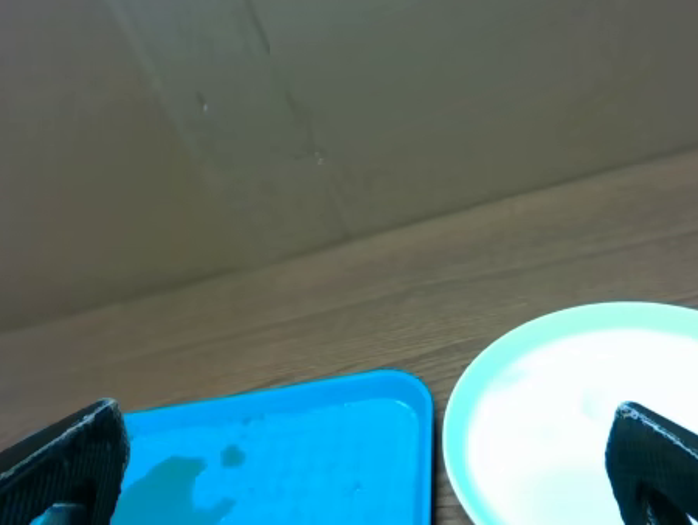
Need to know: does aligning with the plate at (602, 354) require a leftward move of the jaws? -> No
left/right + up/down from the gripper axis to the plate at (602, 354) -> Right: 0.154 metres, down: 0.131 metres
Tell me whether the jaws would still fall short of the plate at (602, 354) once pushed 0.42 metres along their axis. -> No
